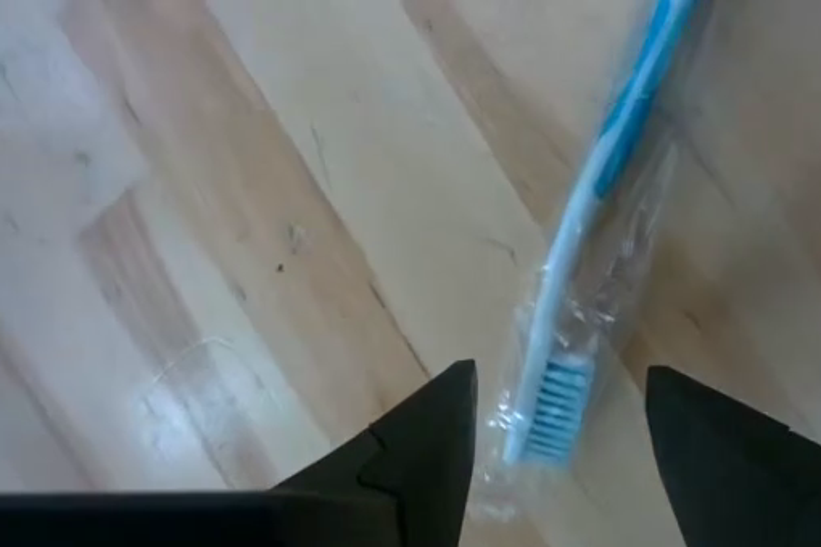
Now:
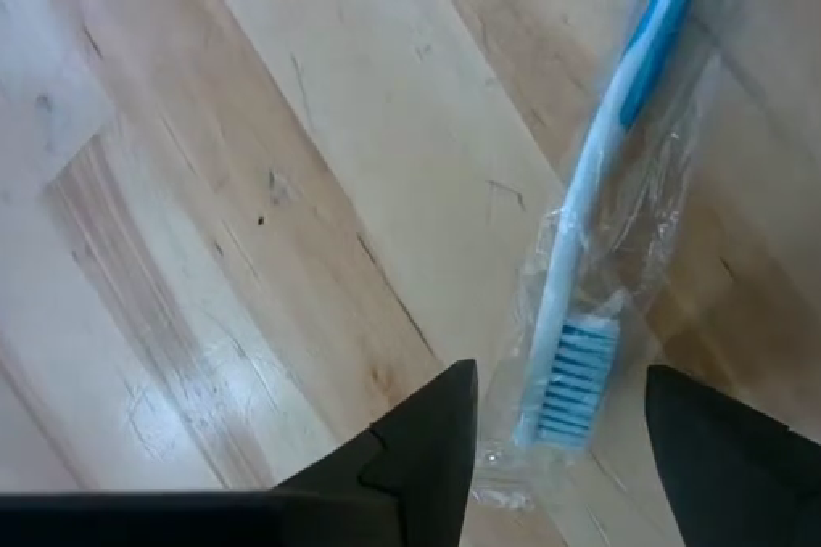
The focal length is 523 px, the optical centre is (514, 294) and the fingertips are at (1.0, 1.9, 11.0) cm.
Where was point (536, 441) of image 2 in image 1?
[524, 461]
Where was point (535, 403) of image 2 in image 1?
[523, 426]
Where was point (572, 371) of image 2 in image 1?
[555, 402]
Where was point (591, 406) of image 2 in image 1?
[571, 432]
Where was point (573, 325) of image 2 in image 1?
[557, 363]
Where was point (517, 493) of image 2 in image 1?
[508, 507]
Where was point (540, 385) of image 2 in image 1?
[527, 411]
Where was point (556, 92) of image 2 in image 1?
[542, 165]
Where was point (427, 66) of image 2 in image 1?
[430, 140]
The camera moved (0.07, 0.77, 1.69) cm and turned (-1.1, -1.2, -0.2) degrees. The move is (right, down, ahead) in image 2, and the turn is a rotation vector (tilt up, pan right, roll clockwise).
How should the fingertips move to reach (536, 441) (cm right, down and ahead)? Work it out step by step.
Same point in image 1: (524, 461)
Lens distortion: small
With the camera's turn undone = (524, 461) rotated by (1.1, 1.2, 0.2) degrees = (534, 450)
Disparity in y = 450 - 441 = 9 px, too small to triangulate
Estimated depth ≈ 11.0 cm
Right of the camera = (x - centre x) * depth / focal length = (536 - 514) * 11.0 / 523 = 0.5 cm
Down from the camera = (y - centre y) * depth / focal length = (441 - 294) * 11.0 / 523 = 3.1 cm
From the fingertips = (right, down, depth) - fingertips = (0.5, 3.1, 11.0) - (1.0, 1.9, 11.0) = (-0.5, 1.2, 0.0) cm
Is that point where the fingertips would close? maybe
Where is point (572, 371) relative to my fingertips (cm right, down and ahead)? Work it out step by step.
Same point in image 1: (555, 402)
Lens distortion: small
With the camera's turn undone = (555, 402) rotated by (1.1, 1.2, 0.2) degrees = (566, 392)
Disparity in y = 392 - 371 = 21 px
Pixels from centre = 392 - 294 = 98 px
Depth = (focal length * move down - pixels from centre * move ahead) / disparity = (523 * 0.77 - 98 * 1.69) / 21 = (402.71 - 165.62) / 21 = 237.09 / 21 = 11.3 cm
Right of the camera = (x - centre x) * depth / focal length = (572 - 514) * 11.3 / 523 = 1.3 cm
Down from the camera = (y - centre y) * depth / focal length = (371 - 294) * 11.3 / 523 = 1.7 cm
From the fingertips = (right, down, depth) - fingertips = (1.3, 1.7, 11.3) - (1.0, 1.9, 11.0) = (0.3, -0.2, 0.3) cm
Is that point where the fingertips would close? yes
